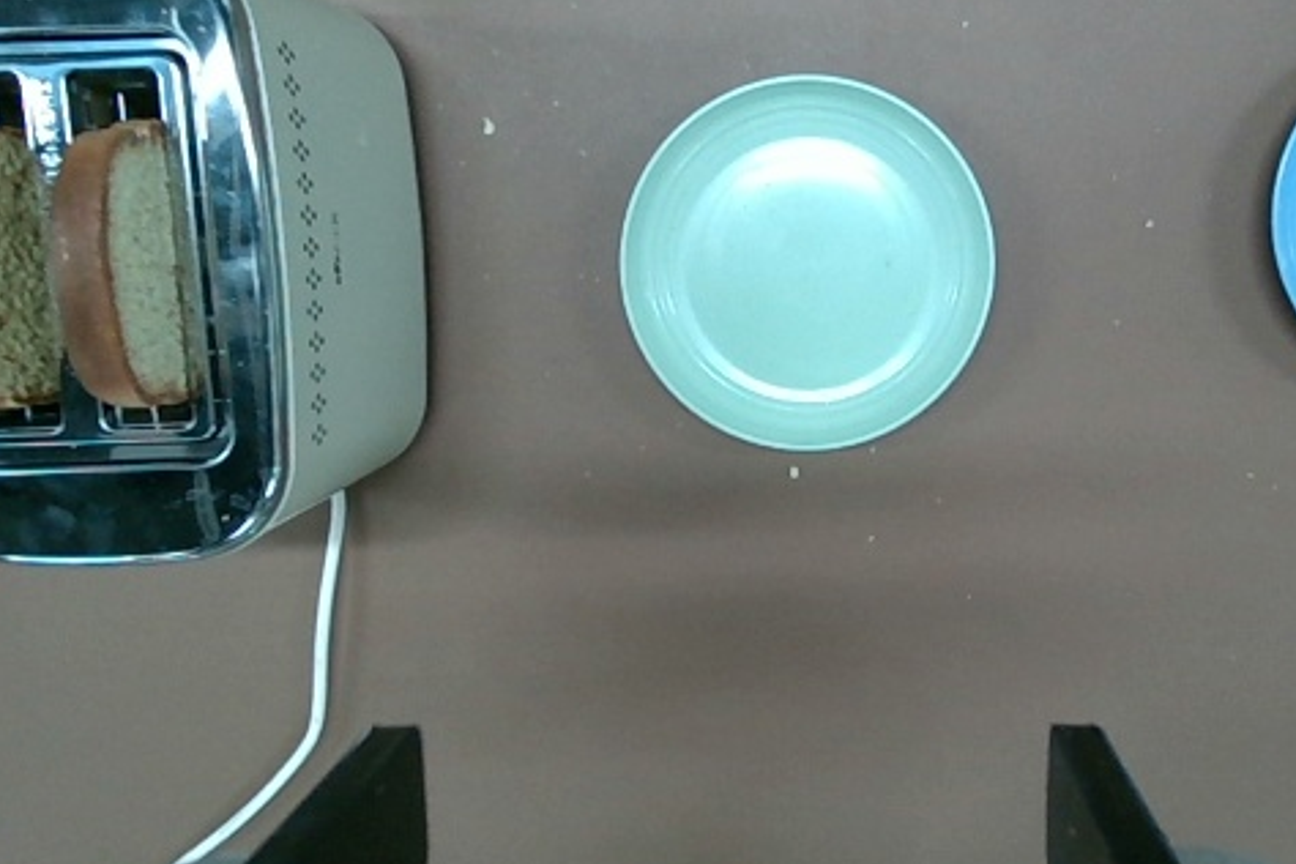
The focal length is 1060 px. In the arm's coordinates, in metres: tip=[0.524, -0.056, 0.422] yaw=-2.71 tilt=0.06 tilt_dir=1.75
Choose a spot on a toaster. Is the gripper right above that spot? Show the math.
Toaster: at (72, 23)
Going straight down, the gripper lands at: (801, 348)
Gap right in the picture ≈ -0.264 m
Gap up in the picture ≈ 0.153 m
Picture right, in the arm's axes = (cos(yaw), sin(yaw)) = (cos(-2.71), sin(-2.71)) = (-0.908, -0.418)
Picture up, in the arm's axes = (-sin(yaw), cos(yaw)) = (0.418, -0.908)
Move = gap right · picture right + gap up · picture up = -0.264 · (-0.908, -0.418) + 0.153 · (0.418, -0.908) = (0.304, -0.029) m
Goal = tip + move = (0.524, -0.056) + (0.304, -0.029) = (0.828, -0.085) m
Length of the move = √(0.304² + (-0.029)²) = 0.305 m
Lined up (within 0.02 m)? 0.305 ≥ 0.02, so no
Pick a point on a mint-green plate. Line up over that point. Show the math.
Mint-green plate: at (807, 233)
Going straight down, the gripper lands at: (801, 348)
Gap right in the picture ≈ 0.005 m
Gap up in the picture ≈ 0.063 m
Picture right, in the arm's axes = (cos(yaw), sin(yaw)) = (cos(-2.71), sin(-2.71)) = (-0.908, -0.418)
Picture up, in the arm's axes = (-sin(yaw), cos(yaw)) = (0.418, -0.908)
Move = gap right · picture right + gap up · picture up = 0.005 · (-0.908, -0.418) + 0.063 · (0.418, -0.908) = (0.022, -0.059) m
Goal = tip + move = (0.524, -0.056) + (0.022, -0.059) = (0.546, -0.115) m
Length of the move = √(0.022² + (-0.059)²) = 0.063 m
Lined up before the move (within 0.02 m)? 0.063 ≥ 0.02, so no
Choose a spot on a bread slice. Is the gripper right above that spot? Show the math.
Bread slice: at (116, 200)
Going straight down, the gripper lands at: (801, 348)
Gap right in the picture ≈ -0.232 m
Gap up in the picture ≈ 0.087 m
Picture right, in the arm's axes = (cos(yaw), sin(yaw)) = (cos(-2.71), sin(-2.71)) = (-0.908, -0.418)
Picture up, in the arm's axes = (-sin(yaw), cos(yaw)) = (0.418, -0.908)
Move = gap right · picture right + gap up · picture up = -0.232 · (-0.908, -0.418) + 0.087 · (0.418, -0.908) = (0.247, 0.018) m
Goal = tip + move = (0.524, -0.056) + (0.247, 0.018) = (0.771, -0.038) m
Length of the move = √(0.247² + 0.018²) = 0.248 m
Lined up (within 0.02 m)? 0.248 ≥ 0.02, so no
